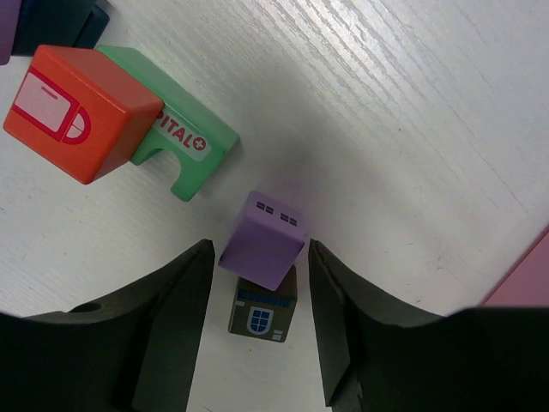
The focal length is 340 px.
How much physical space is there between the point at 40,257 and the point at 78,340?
17.5 centimetres

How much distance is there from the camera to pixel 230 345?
0.682ft

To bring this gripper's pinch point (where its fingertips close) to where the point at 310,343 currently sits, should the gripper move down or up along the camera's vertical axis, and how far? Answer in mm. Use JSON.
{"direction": "down", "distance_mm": 65}

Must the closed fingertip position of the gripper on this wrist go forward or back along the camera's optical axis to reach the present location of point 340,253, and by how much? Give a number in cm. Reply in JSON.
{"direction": "forward", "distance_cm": 2.9}

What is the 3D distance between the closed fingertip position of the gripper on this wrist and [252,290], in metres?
0.022

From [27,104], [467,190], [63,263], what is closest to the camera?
[27,104]

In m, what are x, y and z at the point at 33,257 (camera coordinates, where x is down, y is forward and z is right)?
(0.026, 0.188, -0.136)

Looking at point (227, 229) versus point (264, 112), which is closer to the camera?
point (264, 112)

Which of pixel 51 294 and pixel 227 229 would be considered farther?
pixel 51 294

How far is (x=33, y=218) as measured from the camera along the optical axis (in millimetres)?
178

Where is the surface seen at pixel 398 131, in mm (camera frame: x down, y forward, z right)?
(-36, 153, 56)

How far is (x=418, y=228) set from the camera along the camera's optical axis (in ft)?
0.561

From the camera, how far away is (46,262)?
18.9cm

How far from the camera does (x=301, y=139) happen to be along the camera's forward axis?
15.6cm

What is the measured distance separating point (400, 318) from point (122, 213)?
0.497ft

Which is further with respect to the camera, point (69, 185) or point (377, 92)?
point (69, 185)

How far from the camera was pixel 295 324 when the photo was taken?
19.9cm

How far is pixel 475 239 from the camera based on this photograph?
172 mm

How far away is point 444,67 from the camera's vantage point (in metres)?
0.141

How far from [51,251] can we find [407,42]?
0.208 meters

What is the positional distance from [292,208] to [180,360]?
92 mm

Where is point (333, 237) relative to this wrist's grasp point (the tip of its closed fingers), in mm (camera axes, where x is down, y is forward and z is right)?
(-3, 26, 37)

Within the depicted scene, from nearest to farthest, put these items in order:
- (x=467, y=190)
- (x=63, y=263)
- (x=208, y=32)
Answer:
(x=208, y=32) < (x=467, y=190) < (x=63, y=263)

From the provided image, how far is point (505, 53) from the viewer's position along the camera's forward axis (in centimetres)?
13.8

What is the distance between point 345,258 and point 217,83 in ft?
0.355

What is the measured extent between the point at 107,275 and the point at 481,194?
20.4 centimetres

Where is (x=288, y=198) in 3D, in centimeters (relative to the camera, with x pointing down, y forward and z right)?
(-0.6, 16.8, 0.7)
